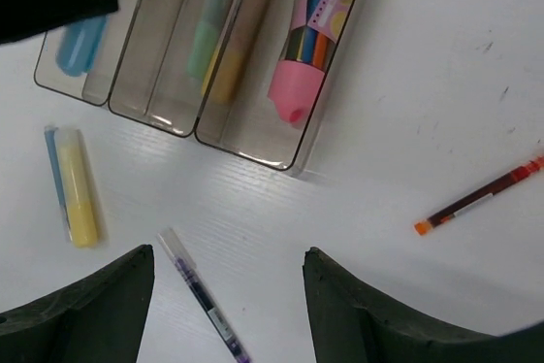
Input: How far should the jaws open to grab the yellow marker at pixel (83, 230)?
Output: 0.023 m.
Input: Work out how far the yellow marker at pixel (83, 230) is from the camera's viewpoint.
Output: 0.357 m.
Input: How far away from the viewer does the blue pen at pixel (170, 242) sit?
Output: 0.353 m.
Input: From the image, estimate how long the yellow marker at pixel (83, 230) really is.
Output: 0.116 m.
